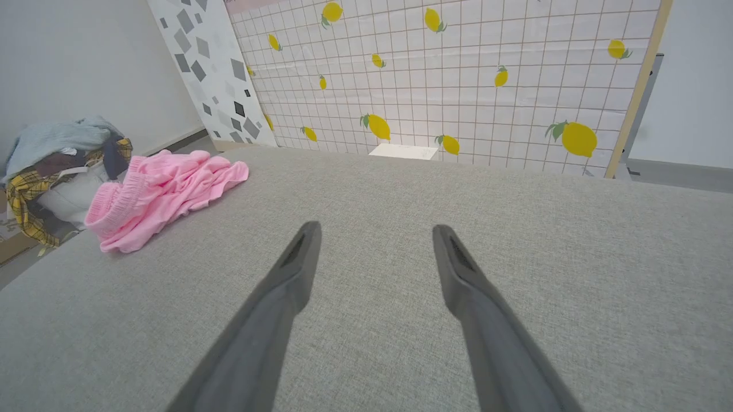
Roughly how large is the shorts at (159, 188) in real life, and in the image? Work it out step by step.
Physical size ~ 16.9 cm
Edges: (92, 231), (210, 156)
Size in pixels = sqrt((210 - 92)**2 + (231 - 156)**2) = 140 px
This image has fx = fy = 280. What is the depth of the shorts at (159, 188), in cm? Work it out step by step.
Distance from the camera = focal length * physical size / size in pixels = 280 * 16.9 / 140 = 33.8 cm
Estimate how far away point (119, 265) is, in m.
0.325
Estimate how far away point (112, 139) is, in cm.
118.3
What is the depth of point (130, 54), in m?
1.470
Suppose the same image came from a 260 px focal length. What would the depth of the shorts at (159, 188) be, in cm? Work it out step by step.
Distance from the camera = focal length * physical size / size in pixels = 260 * 16.9 / 140 = 31.4 cm
